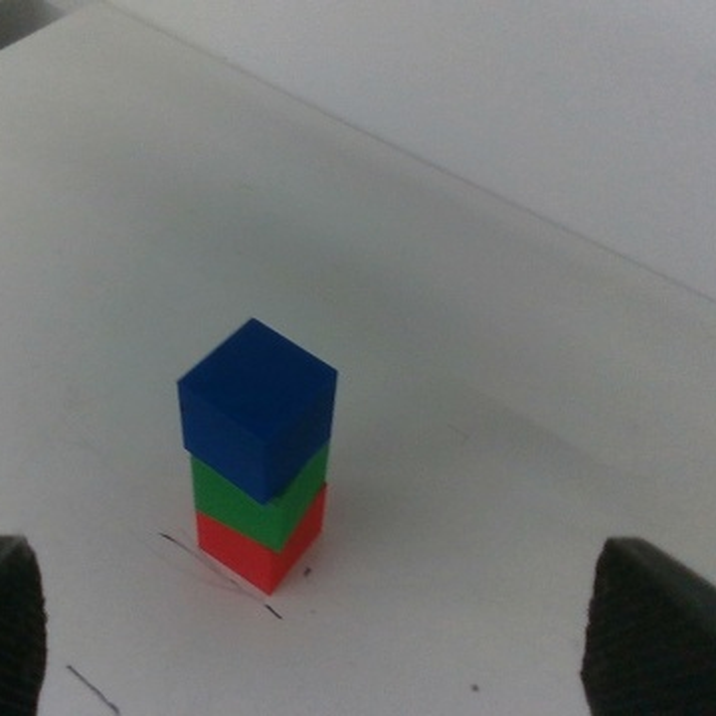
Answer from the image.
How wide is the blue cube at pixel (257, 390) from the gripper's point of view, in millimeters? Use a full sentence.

A gripper closing on the blue cube at pixel (257, 390) needs an opening of about 68 millimeters.

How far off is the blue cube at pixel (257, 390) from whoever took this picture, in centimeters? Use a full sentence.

The blue cube at pixel (257, 390) has a depth from the camera of 38.1 centimeters.

